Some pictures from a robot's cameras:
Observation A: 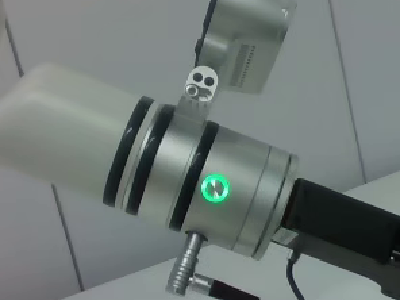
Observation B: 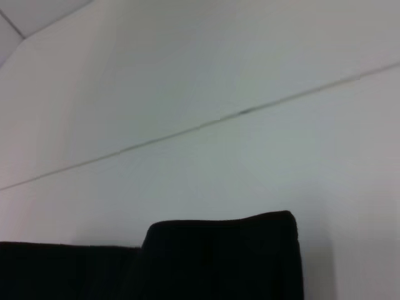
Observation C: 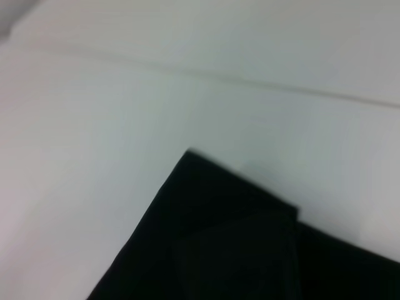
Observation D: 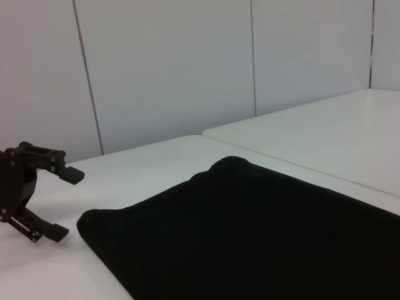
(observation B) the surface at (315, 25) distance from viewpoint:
39.7 centimetres
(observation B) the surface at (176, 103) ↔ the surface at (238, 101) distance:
8.7 centimetres
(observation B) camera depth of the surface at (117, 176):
39.5 centimetres
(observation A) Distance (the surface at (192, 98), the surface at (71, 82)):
5.9 centimetres
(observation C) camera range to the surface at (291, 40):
43.6 centimetres
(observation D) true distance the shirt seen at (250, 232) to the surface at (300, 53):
68.7 centimetres
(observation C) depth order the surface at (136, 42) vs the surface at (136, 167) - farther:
the surface at (136, 42)
